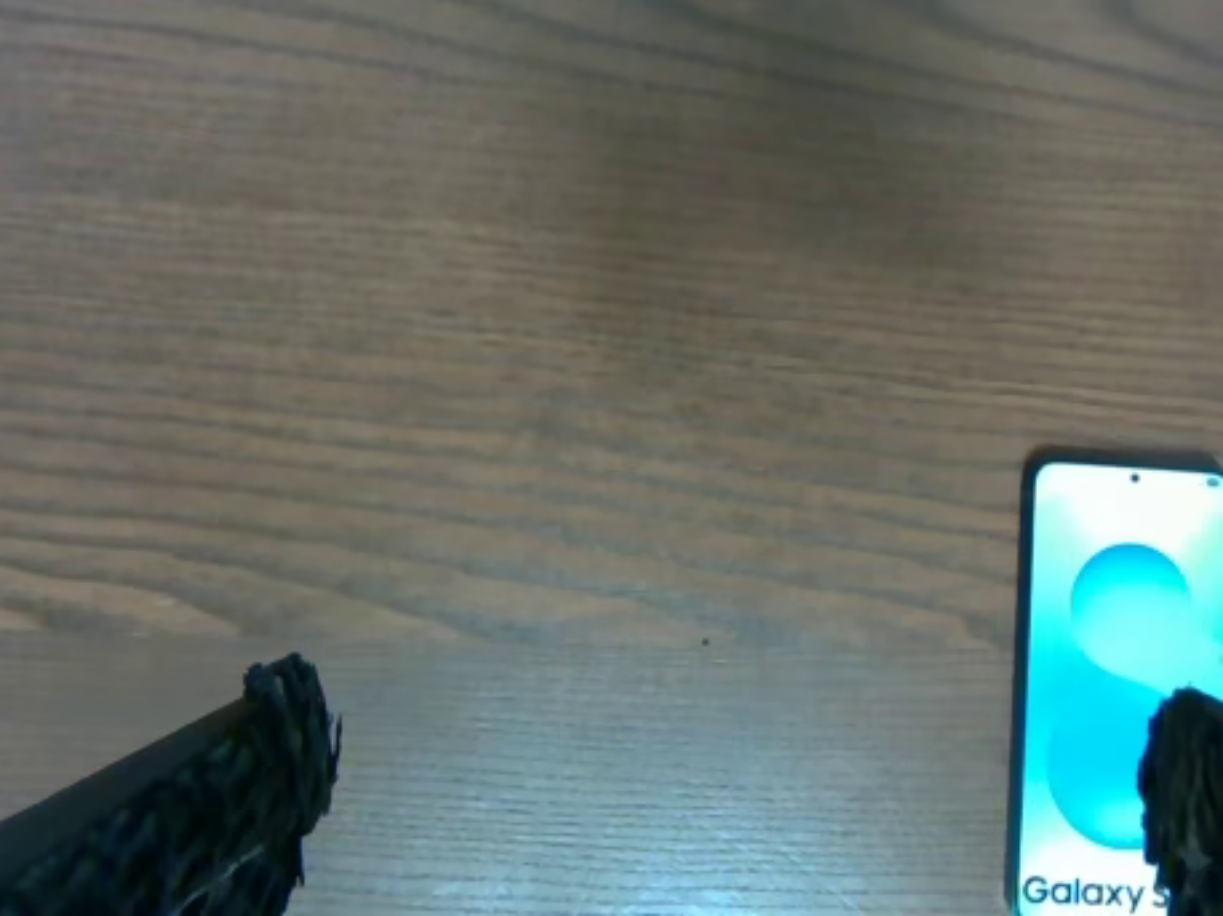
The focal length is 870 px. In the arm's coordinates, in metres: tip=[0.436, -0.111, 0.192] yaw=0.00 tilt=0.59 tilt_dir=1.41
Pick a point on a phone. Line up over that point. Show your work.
Phone: at (1125, 578)
Going straight down, the gripper lands at: (671, 608)
Error right in the picture: about 0.155 m
Error up in the picture: about 0.011 m
Picture right, in the arm's axes = (cos(yaw), sin(yaw)) = (cos(0.00), sin(0.00)) = (1.000, 0.000)
Picture up, in the arm's axes = (-sin(yaw), cos(yaw)) = (0.000, 1.000)
Move = error right * picture right + error up * picture up = 0.155 * (1.000, 0.000) + 0.011 * (0.000, 1.000) = (0.155, 0.011) m
Goal = tip + move = (0.436, -0.111) + (0.155, 0.011) = (0.591, -0.100) m
Distance to move = sqrt(0.155^2 + 0.011^2) = 0.155 m
Lined up already (within 0.02 m)? 0.155 >= 0.02, so no
